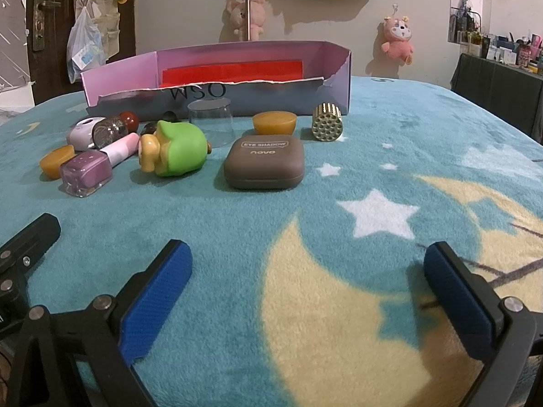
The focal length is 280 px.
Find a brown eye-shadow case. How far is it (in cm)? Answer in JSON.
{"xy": [267, 162], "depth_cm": 15.8}
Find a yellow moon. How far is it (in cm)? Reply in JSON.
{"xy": [356, 384], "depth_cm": 6.4}
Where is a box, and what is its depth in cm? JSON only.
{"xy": [130, 83], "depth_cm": 35.3}
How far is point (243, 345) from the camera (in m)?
0.08
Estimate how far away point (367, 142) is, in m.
0.23
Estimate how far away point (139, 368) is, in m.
0.06
